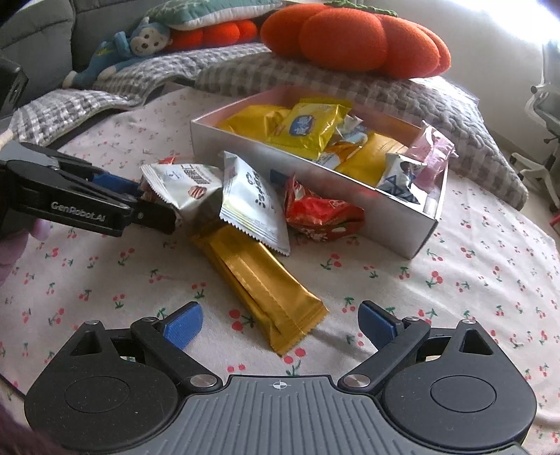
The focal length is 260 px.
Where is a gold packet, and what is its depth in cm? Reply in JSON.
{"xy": [259, 277], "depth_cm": 15.9}
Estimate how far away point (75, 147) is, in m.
0.307
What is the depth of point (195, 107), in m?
0.397
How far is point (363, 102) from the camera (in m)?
0.340
